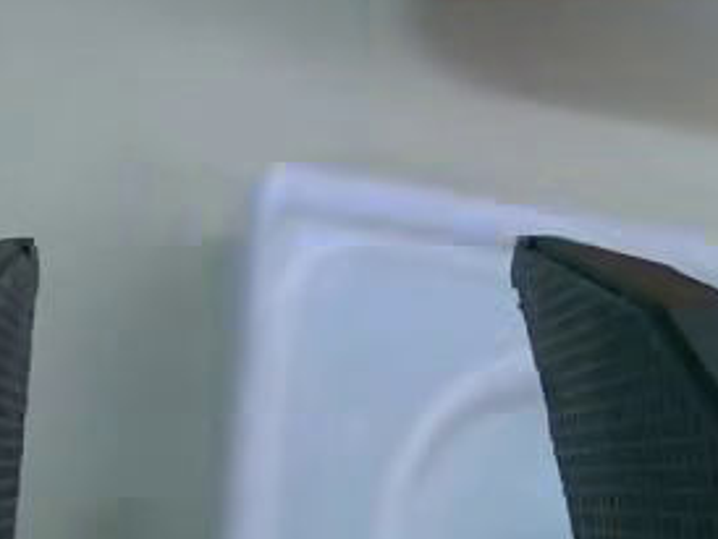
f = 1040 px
**When you look at this picture and think about how far things are from the camera, which would you say is nearer, the spot at (x=407, y=472) or the spot at (x=617, y=472)?**
The spot at (x=617, y=472).

**Which one is more distant from the lens: the spot at (x=189, y=430) or the spot at (x=635, y=262)?**
The spot at (x=189, y=430).

**How far does the camera sit from the spot at (x=281, y=422)?**
5.6 inches.

**i need the depth for the spot at (x=284, y=427)**
5.6 inches.

**Estimate how far from the lens the spot at (x=559, y=438) is.**
3.9 inches.

